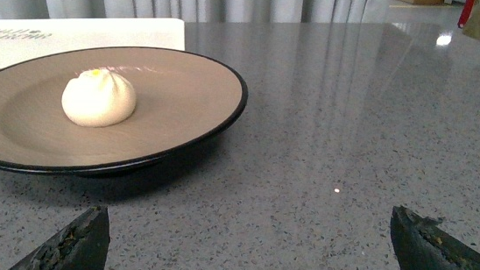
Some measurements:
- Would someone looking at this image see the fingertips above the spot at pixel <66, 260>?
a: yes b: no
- a
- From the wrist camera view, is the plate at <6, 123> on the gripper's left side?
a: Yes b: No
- a
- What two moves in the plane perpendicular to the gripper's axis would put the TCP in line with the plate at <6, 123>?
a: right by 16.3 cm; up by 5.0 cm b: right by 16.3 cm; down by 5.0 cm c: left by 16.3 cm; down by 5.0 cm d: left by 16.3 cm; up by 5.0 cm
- c
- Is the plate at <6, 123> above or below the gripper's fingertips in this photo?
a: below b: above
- b
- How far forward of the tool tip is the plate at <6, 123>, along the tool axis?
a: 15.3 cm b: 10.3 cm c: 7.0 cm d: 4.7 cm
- a
